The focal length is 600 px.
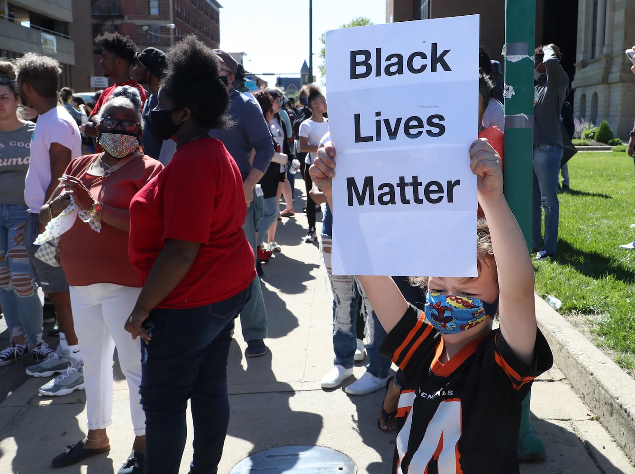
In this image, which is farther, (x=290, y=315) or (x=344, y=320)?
(x=290, y=315)

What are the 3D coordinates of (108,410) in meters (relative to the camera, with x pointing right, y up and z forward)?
(-1.17, -0.97, 3.36)

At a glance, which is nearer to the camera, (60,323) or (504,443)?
(504,443)

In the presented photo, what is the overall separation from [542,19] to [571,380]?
40.1 meters

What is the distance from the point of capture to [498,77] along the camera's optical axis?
14.0 ft

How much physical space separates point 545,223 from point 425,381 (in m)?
5.34

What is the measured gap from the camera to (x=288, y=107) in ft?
64.4

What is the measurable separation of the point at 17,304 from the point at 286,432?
268 cm

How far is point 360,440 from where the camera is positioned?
3477 millimetres

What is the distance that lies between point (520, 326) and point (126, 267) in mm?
2112

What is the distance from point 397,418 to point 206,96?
5.25ft

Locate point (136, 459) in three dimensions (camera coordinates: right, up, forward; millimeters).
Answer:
(-963, -1180, 3188)

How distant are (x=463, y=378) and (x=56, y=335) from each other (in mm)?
4601

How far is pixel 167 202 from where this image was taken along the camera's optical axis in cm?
244

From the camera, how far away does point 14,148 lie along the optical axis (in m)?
4.68

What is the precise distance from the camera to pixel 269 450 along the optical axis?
341 cm

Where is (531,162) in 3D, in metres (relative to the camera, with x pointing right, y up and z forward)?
(1.02, 0.35, 2.85)

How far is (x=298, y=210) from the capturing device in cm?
1232

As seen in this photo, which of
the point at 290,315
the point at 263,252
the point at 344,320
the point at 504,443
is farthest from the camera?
the point at 263,252

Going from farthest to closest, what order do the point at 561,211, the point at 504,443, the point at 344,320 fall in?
the point at 561,211
the point at 344,320
the point at 504,443

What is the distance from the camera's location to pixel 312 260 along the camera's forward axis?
26.3ft

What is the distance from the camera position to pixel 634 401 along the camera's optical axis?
10.1 ft

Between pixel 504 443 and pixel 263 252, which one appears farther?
pixel 263 252
